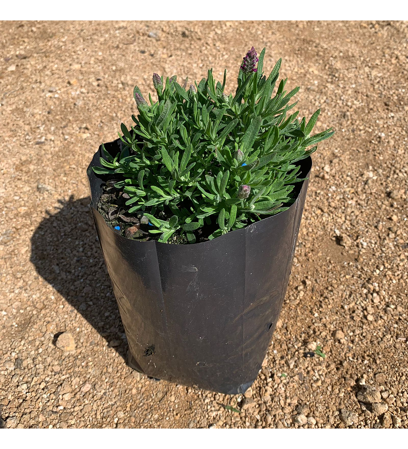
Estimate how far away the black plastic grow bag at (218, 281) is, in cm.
34.1
